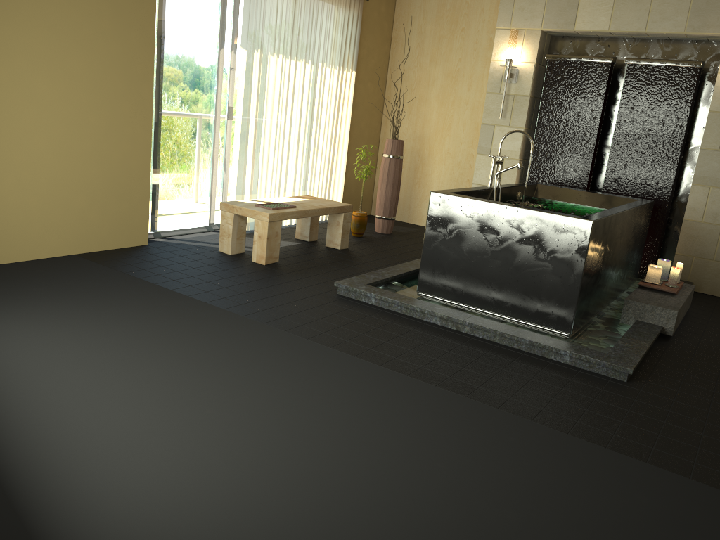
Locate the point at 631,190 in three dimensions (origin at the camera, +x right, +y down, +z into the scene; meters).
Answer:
(2.48, -0.64, 5.69)

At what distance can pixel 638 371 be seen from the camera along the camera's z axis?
342 cm

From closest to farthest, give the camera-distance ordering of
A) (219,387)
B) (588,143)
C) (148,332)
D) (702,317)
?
1. (219,387)
2. (148,332)
3. (702,317)
4. (588,143)

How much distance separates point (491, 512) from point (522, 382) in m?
1.16

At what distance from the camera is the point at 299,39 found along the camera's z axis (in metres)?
5.83

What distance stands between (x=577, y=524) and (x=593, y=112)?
4621 mm

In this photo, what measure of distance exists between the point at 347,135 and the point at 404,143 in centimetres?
79

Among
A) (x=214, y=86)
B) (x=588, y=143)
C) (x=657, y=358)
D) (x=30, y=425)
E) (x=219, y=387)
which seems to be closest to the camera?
(x=30, y=425)

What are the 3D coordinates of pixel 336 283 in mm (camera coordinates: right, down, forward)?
(-158, 156, 4185)

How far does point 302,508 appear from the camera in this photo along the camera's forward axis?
1.93 m

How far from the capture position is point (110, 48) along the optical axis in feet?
14.2

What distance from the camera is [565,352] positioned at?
11.1 feet

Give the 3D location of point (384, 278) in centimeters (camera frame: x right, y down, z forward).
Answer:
(17, 13, 445)

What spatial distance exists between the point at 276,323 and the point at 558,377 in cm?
155

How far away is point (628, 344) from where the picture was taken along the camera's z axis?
360 cm

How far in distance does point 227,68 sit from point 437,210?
8.39ft

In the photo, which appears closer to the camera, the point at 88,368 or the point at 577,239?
the point at 88,368

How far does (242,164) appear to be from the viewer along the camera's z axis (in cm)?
559

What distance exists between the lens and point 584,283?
3752mm

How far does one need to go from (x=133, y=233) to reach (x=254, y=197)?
4.28 ft

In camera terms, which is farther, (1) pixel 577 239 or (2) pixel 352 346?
(1) pixel 577 239

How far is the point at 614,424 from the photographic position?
2.75 m

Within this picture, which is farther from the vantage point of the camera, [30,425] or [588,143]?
[588,143]
